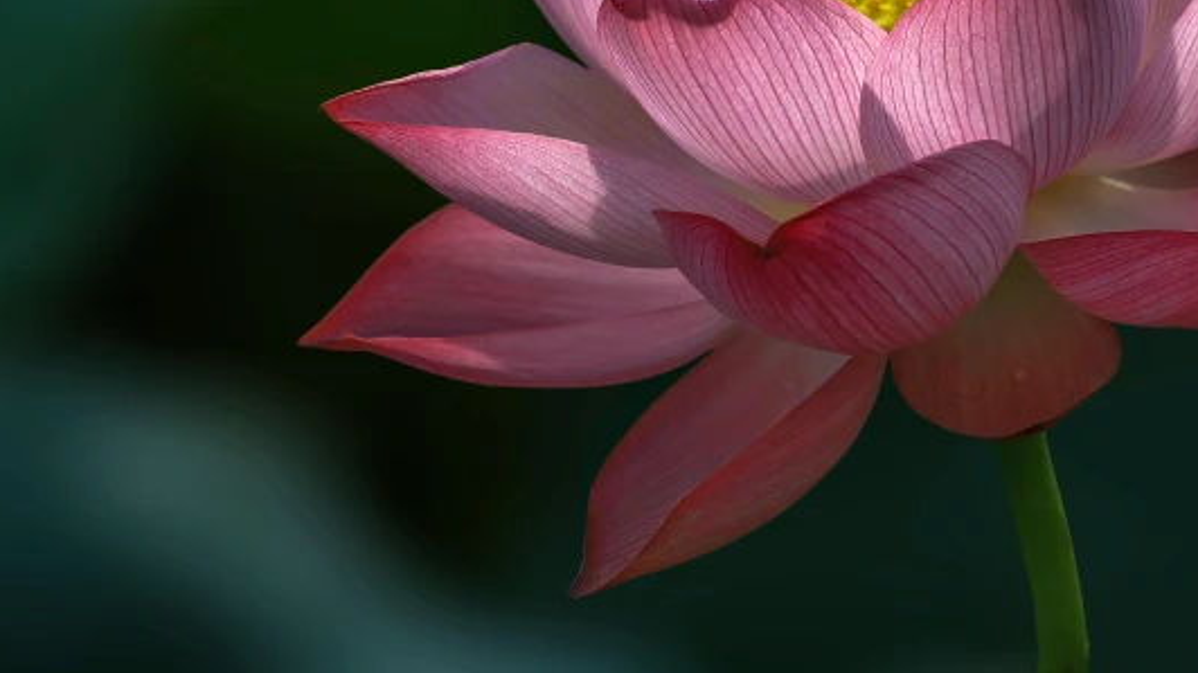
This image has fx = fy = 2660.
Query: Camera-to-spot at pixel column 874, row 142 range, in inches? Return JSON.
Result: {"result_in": 16.4}
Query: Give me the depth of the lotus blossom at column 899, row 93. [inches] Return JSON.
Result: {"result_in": 16.0}
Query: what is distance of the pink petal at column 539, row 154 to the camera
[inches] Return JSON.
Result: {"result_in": 16.4}
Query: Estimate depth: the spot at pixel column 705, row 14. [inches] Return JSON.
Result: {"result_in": 15.7}
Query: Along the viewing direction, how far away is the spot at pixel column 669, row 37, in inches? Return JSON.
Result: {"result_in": 16.0}
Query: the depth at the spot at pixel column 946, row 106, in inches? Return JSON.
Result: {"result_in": 15.9}
